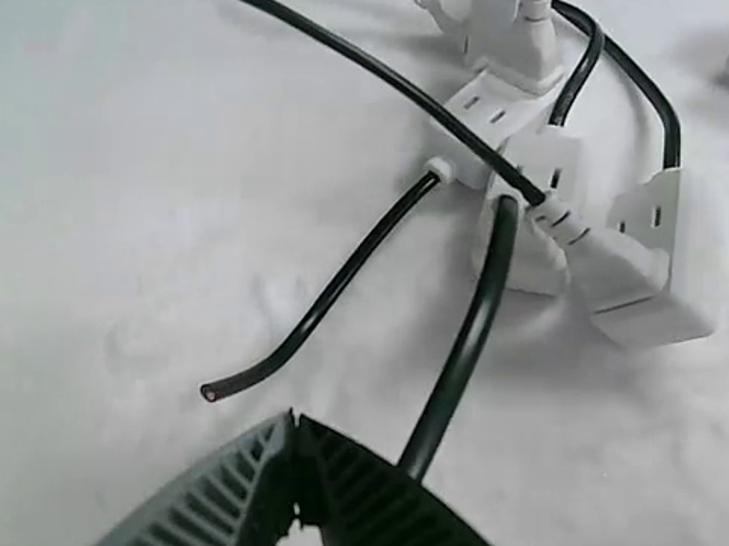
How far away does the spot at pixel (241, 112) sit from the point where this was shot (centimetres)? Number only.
25.5
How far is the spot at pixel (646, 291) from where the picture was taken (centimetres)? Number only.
17.7
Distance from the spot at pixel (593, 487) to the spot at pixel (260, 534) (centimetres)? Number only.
11.1
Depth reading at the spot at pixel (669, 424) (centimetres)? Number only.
18.5
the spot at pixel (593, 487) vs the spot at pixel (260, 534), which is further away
spot at pixel (593, 487)
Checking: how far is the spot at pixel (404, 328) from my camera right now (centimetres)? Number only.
20.5
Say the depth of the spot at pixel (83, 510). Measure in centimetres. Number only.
18.8
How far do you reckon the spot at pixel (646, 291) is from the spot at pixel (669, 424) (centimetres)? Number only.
3.7
